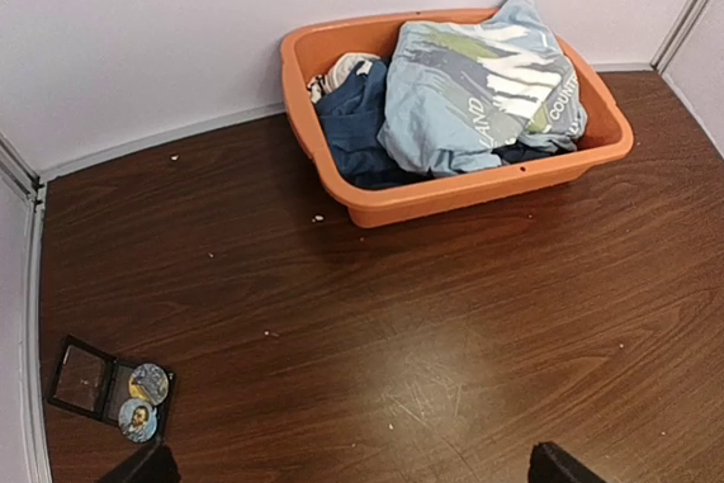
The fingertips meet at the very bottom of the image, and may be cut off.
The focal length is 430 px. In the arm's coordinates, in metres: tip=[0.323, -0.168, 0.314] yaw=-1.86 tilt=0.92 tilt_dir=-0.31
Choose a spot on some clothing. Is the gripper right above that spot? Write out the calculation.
Clothing: at (473, 89)
Where the gripper would land: (343, 465)
Gap right in the image ~ 0.131 m
Gap up in the image ~ 0.345 m
Image right, in the arm's axes = (cos(yaw), sin(yaw)) = (cos(-1.86), sin(-1.86)) = (-0.285, -0.958)
Image up, in the arm's axes = (-sin(yaw), cos(yaw)) = (0.958, -0.285)
Move = gap right * image right + gap up * image up = 0.131 * (-0.285, -0.958) + 0.345 * (0.958, -0.285) = (0.293, -0.224) m
Target = tip + move = (0.323, -0.168) + (0.293, -0.224) = (0.616, -0.392) m
Distance to move = sqrt(0.293**2 + (-0.224)**2) = 0.369 m
Lined up (within 0.02 m)? 0.369 >= 0.02, so no
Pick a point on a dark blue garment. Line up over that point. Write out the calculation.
Dark blue garment: at (353, 110)
Where the gripper would land: (343, 465)
Gap right in the image ~ 0.007 m
Gap up in the image ~ 0.348 m
Image right, in the arm's axes = (cos(yaw), sin(yaw)) = (cos(-1.86), sin(-1.86)) = (-0.285, -0.958)
Image up, in the arm's axes = (-sin(yaw), cos(yaw)) = (0.958, -0.285)
Move = gap right * image right + gap up * image up = 0.007 * (-0.285, -0.958) + 0.348 * (0.958, -0.285) = (0.331, -0.106) m
Target = tip + move = (0.323, -0.168) + (0.331, -0.106) = (0.654, -0.274) m
Distance to move = sqrt(0.331**2 + (-0.106)**2) = 0.348 m
Lined up to begin with (within 0.02 m)? 0.348 >= 0.02, so no
